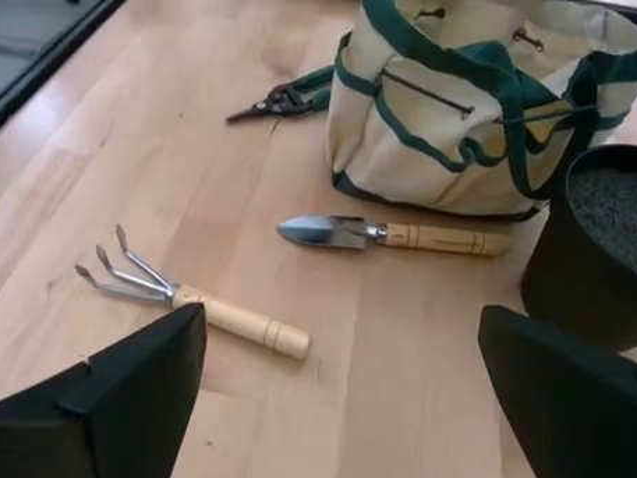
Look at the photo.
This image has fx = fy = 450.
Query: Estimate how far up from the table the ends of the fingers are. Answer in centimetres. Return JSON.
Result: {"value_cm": 16.6}
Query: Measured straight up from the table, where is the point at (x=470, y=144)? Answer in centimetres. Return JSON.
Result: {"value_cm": 9.0}
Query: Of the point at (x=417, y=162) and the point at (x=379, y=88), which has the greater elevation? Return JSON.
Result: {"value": "point at (x=379, y=88)"}
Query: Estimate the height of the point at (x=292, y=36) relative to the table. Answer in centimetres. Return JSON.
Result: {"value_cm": 0.0}
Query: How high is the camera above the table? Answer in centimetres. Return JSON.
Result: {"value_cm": 26.3}
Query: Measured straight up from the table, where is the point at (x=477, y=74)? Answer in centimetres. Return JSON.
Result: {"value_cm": 12.5}
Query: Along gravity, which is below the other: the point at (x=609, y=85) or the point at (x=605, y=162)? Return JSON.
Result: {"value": "point at (x=605, y=162)"}
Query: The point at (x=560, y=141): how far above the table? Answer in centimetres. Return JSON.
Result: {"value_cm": 9.6}
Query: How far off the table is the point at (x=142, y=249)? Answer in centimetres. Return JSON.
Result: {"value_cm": 0.0}
